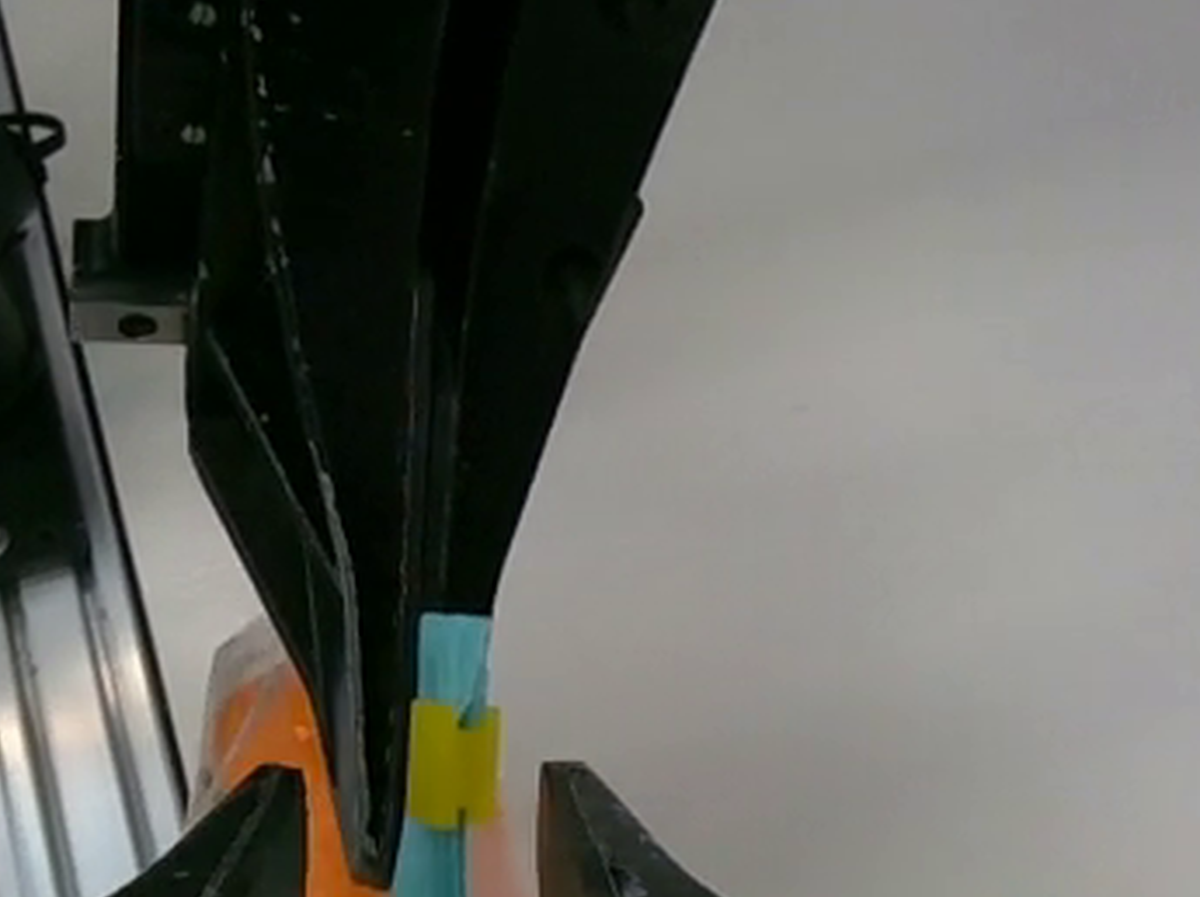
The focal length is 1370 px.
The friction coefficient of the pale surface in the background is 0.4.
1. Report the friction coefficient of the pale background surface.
The friction coefficient of the pale background surface is 0.4.
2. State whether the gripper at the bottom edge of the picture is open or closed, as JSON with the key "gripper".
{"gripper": "open"}
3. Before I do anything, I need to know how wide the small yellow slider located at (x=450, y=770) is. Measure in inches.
roughly 0.4 inches
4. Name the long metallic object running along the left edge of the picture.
It looks like a grooved metal rail or frame.
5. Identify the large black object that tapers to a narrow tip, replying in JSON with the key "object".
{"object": "black robotic arm or gripper part"}
